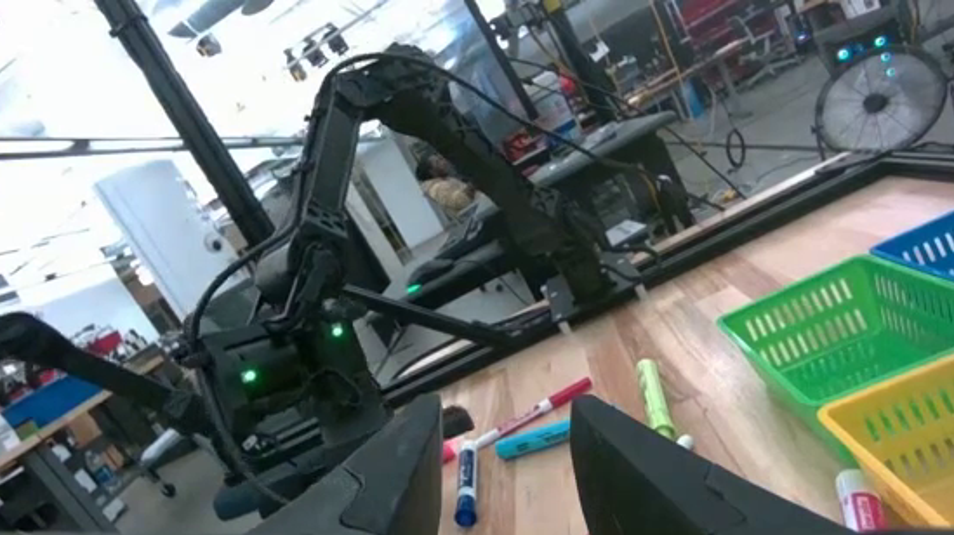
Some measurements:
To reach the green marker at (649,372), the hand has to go right.
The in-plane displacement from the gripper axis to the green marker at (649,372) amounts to 16.2 cm right and 16.5 cm down.
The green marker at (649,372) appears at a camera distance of 49.9 cm.
